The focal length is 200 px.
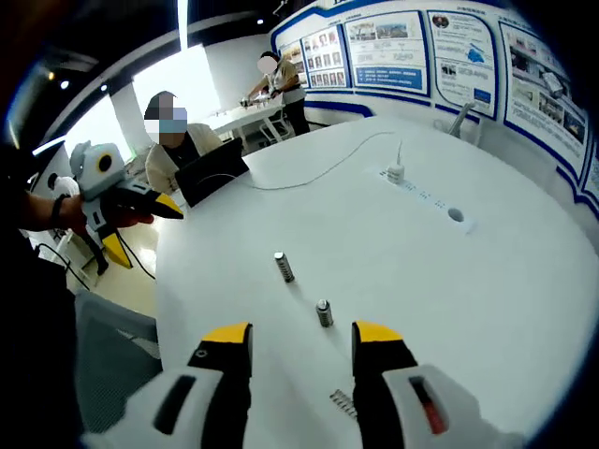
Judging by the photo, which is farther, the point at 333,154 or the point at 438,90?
the point at 438,90

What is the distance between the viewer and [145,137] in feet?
8.607

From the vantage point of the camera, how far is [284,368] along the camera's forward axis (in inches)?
7.66

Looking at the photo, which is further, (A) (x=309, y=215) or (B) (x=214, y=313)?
(A) (x=309, y=215)

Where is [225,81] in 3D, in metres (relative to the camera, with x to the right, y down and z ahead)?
(-1.724, -3.318, 3.160)

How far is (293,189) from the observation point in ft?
1.526

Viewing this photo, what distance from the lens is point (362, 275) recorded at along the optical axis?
27.0 cm

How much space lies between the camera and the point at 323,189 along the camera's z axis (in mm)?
442

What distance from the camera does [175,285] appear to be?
312 millimetres

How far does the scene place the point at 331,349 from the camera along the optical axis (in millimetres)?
204

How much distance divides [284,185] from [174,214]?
1.020 ft

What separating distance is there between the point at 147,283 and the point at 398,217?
1.924 metres

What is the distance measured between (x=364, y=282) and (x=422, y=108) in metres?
2.240

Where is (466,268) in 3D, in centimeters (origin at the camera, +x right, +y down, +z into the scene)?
(25.9, 5.9, 22.9)

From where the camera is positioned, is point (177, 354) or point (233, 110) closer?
point (177, 354)

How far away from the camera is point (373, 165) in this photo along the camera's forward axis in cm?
49.2

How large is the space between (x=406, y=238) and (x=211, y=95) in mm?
4601

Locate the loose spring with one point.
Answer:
(342, 402)
